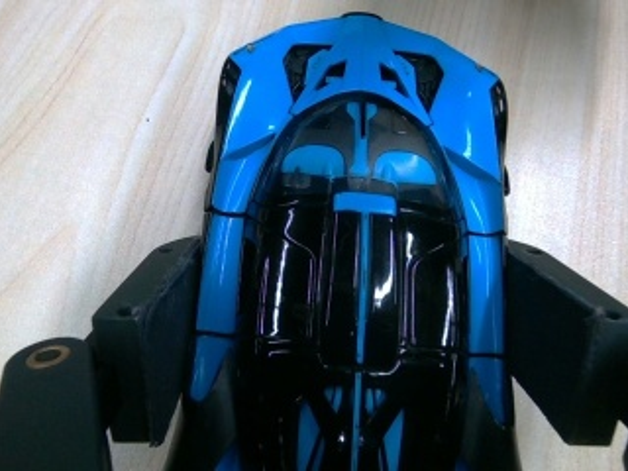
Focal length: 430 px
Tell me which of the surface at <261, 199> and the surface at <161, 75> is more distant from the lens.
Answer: The surface at <161, 75>.
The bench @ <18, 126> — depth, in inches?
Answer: 4.8 inches.
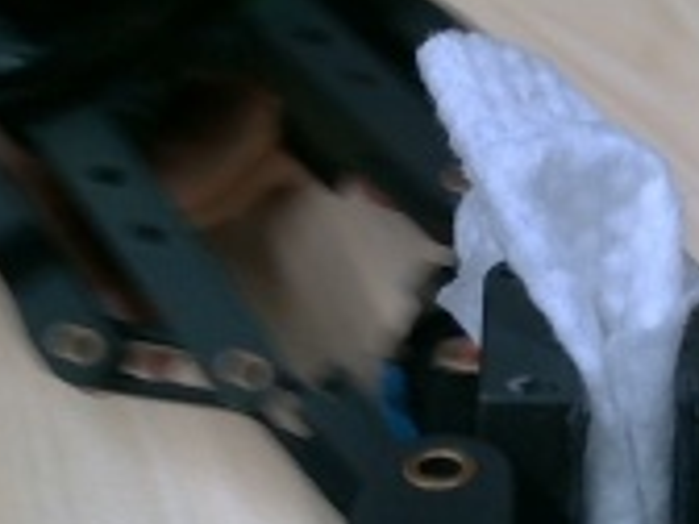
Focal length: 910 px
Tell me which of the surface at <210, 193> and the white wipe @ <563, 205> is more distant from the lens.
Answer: The surface at <210, 193>.
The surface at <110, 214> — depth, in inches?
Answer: 5.3 inches.
